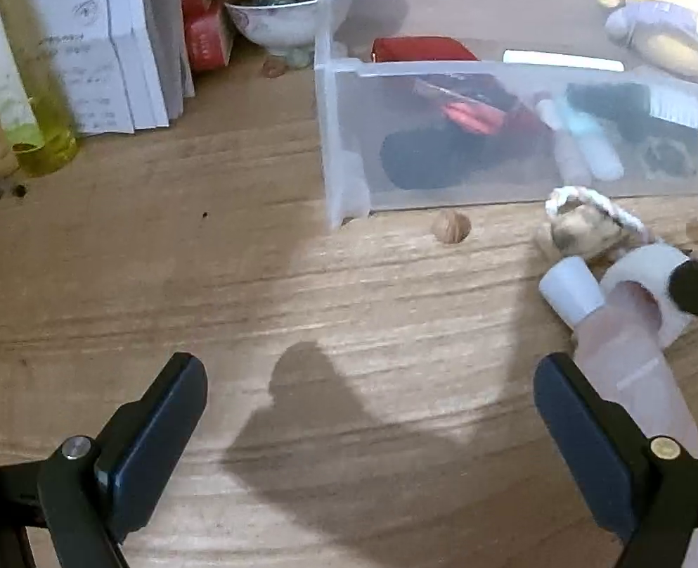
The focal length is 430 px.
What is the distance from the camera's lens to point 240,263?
0.183 m

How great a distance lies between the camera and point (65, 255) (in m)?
0.190

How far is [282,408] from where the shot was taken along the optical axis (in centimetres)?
14.4

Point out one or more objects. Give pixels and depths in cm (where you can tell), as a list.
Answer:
- tall yellow-green spray bottle [6,52]
- small brown nut [453,228]: 18.3 cm
- red flat pouch [421,51]: 23.5 cm
- pale green stick [561,59]
- wooden counter [231,319]: 16.6 cm
- clear plastic bin [512,150]

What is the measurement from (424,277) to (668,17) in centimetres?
32.3

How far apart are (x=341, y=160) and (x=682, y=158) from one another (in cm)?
18.1

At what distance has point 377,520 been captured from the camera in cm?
12.0

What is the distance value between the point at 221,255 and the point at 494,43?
0.247 m

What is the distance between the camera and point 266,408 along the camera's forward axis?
144 millimetres

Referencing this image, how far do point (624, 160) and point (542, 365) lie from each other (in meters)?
0.133

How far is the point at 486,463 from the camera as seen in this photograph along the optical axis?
0.128 meters

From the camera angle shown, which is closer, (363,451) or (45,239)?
(363,451)

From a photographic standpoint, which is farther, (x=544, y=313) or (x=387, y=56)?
(x=387, y=56)

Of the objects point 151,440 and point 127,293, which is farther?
point 127,293

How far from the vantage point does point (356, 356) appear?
155 millimetres

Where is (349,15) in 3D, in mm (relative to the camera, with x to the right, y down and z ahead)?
(-1, -178, 249)

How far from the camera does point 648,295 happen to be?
0.129m

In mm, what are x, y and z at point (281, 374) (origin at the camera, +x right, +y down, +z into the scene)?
(-24, 32, 152)
